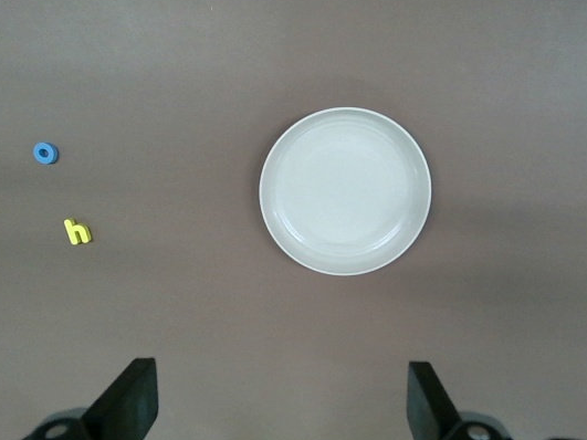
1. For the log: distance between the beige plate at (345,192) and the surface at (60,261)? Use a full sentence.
The actual distance between the beige plate at (345,192) and the surface at (60,261) is close to 380 mm.
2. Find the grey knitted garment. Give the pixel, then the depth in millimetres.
I can't answer that: there isn't a grey knitted garment in the photo.
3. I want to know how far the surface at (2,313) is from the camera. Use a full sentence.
The estimated depth of the surface at (2,313) from the camera is 596 mm.
